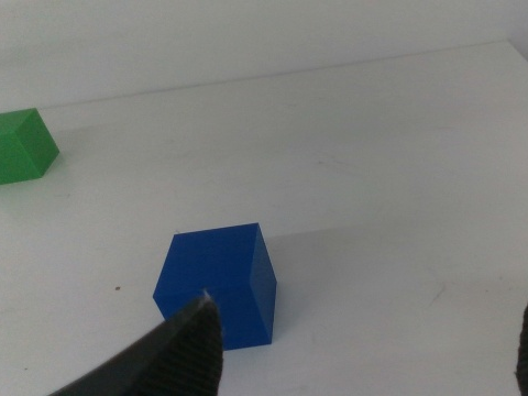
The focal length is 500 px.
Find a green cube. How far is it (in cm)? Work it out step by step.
Position in the image: (21, 145)
Opposite edges: (18, 110), (28, 180)
Size in pixels = √((28 − 18)² + (180 − 110)²) = 71 px
True size ≈ 7.1 cm
Distance from the camera = focal length × true size ÷ size in pixels = 500 × 7.1 ÷ 71 = 50.0 cm
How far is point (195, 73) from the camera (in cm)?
62.2
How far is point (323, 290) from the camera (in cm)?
30.6
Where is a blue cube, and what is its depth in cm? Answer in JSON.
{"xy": [219, 285], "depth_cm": 24.8}
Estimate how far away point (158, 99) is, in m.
0.612
